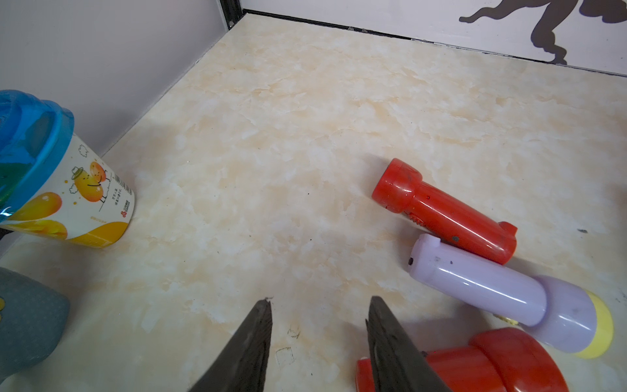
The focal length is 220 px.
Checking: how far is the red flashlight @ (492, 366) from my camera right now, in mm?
135 mm.
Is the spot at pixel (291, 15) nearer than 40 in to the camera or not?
Yes.
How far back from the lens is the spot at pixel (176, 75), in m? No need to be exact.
0.40 m.
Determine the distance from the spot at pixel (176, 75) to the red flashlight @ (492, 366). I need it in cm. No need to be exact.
54 cm.
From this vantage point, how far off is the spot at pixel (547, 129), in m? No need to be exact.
0.28 m.
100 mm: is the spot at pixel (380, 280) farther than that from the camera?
Yes.
